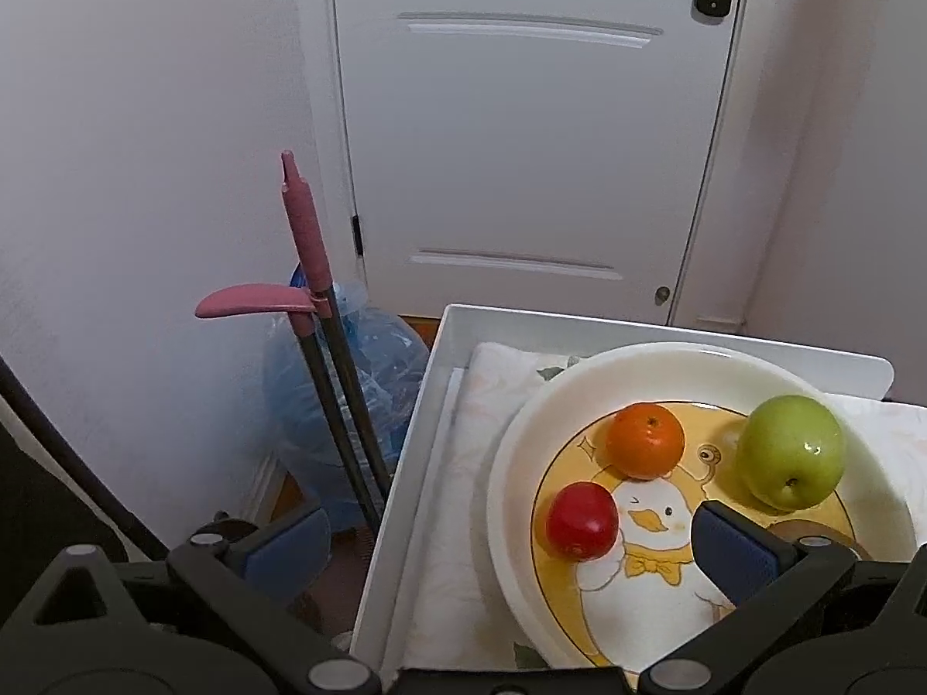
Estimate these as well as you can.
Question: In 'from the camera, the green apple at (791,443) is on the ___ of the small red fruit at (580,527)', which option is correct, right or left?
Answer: right

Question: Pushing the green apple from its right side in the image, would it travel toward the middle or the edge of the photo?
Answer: the middle

